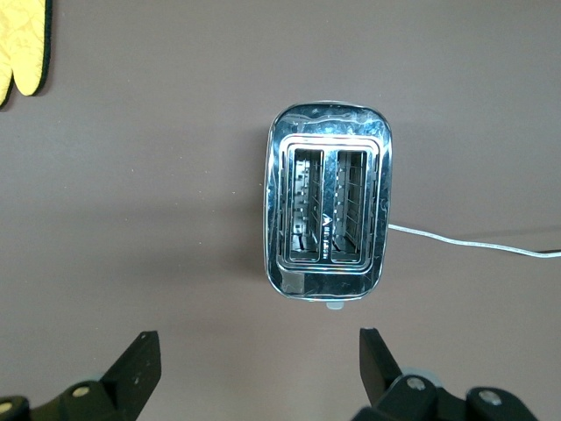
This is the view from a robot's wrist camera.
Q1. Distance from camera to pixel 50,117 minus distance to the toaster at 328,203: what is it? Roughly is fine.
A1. 17 cm behind.

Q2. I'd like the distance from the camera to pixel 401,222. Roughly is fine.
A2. I'd say 60 cm.

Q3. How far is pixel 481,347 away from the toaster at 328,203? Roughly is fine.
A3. 47 cm

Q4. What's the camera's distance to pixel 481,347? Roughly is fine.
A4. Maybe 63 cm.

